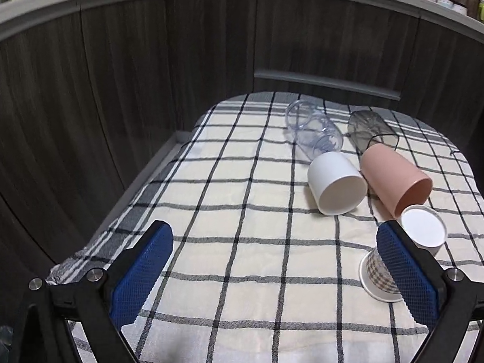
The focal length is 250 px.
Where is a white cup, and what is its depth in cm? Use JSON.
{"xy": [420, 221], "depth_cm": 19.3}
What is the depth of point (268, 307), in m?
0.207
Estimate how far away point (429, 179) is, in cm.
28.7
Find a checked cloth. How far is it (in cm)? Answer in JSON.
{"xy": [258, 309], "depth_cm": 20.5}
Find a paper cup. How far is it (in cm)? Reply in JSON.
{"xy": [337, 185], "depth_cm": 28.5}
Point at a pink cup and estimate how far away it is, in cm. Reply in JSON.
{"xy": [395, 179], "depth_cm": 29.5}
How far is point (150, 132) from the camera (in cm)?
93.5
